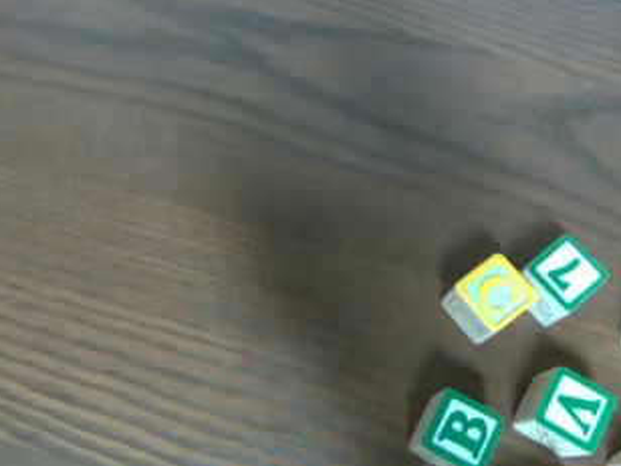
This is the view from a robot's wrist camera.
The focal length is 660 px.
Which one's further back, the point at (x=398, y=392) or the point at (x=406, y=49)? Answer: point at (x=406, y=49)
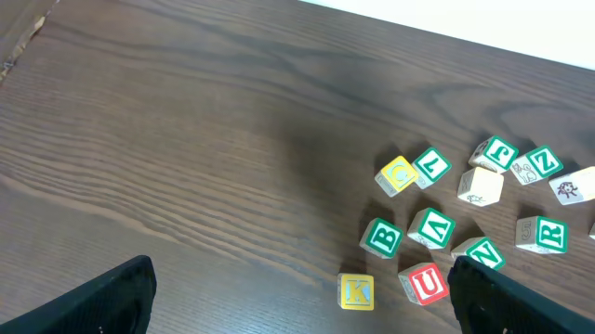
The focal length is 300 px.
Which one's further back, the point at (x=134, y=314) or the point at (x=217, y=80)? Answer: point at (x=217, y=80)
